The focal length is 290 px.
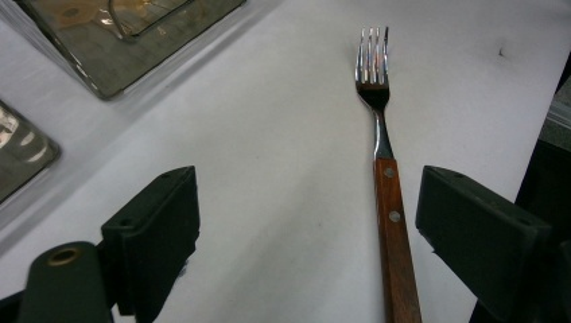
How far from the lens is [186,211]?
0.285 ft

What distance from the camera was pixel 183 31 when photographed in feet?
0.70

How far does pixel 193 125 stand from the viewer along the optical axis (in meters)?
0.19

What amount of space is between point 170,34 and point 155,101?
4.9 cm

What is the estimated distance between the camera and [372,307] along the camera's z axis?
0.15 meters

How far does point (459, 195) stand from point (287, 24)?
0.681 ft

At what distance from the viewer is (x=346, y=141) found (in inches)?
7.57

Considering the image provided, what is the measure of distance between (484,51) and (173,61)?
0.25 meters

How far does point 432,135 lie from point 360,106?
5.2 centimetres

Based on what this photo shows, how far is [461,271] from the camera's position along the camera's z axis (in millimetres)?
82

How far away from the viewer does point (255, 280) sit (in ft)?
0.50

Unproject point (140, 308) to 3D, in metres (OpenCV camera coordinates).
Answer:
(-0.033, 0.034, 0.067)

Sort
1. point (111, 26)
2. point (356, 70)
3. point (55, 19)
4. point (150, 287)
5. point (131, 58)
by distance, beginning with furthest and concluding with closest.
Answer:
point (356, 70) > point (131, 58) > point (111, 26) > point (55, 19) > point (150, 287)

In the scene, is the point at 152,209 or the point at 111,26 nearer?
the point at 152,209

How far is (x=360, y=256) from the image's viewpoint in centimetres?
16.0

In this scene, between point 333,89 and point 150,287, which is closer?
point 150,287

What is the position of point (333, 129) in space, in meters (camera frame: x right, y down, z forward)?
(0.032, -0.022, 0.196)

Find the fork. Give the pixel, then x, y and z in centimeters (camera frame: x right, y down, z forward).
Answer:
[385, 189], at (5.8, 1.6, 16.9)
